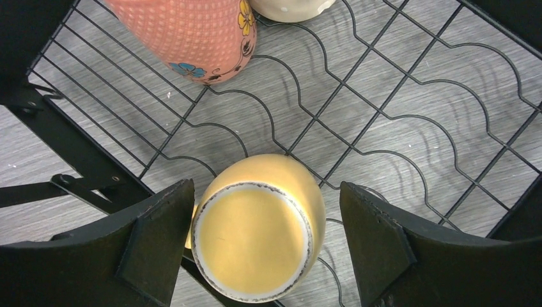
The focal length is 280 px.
Reply with right or left: which side of the yellow mug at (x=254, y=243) is the dish rack at (x=44, y=108) on in the image?
left
i need to know: does the yellow mug go farther from the camera or closer to the camera when it's moved to the dish rack at (x=44, y=108)?
farther
To get the yellow mug to the dish rack at (x=44, y=108), which way does it have to go in the frame: down or up?
up
